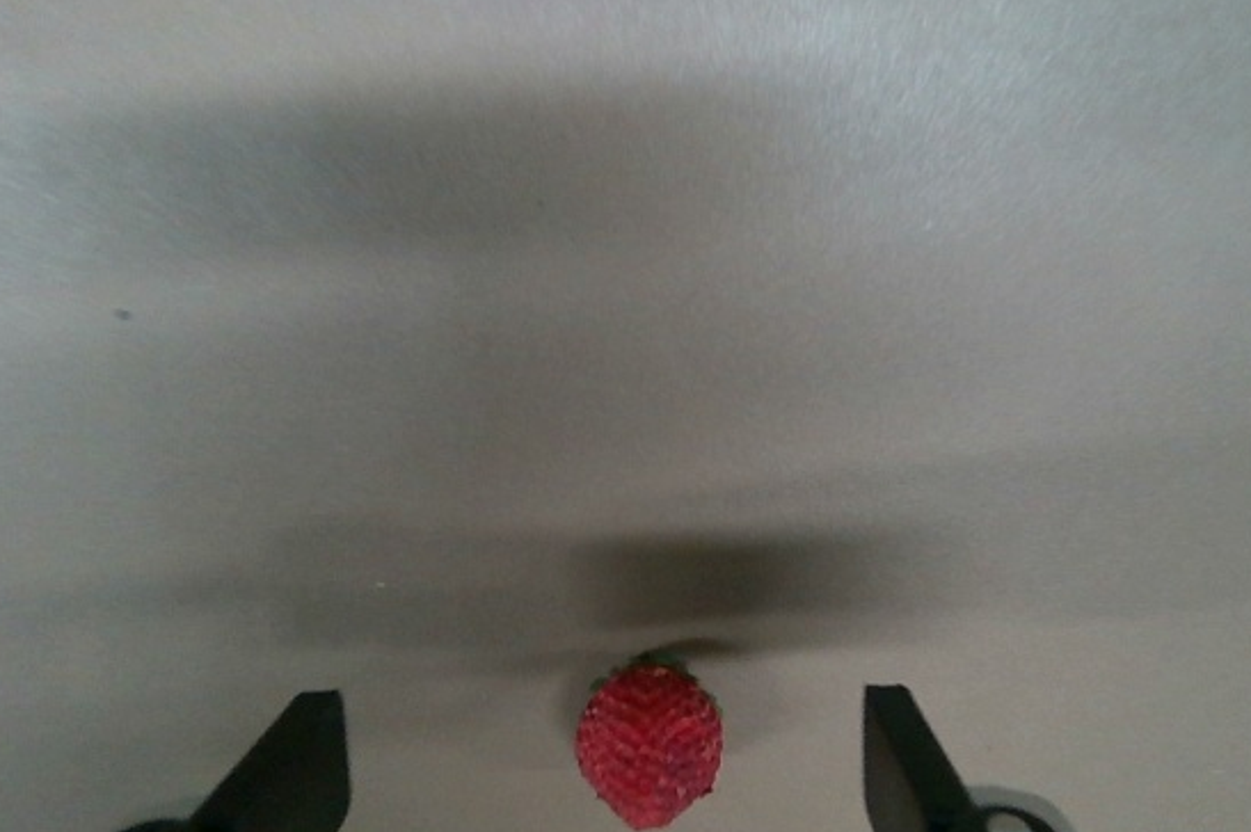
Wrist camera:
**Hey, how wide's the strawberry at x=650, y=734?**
It's about 3.2 cm across.

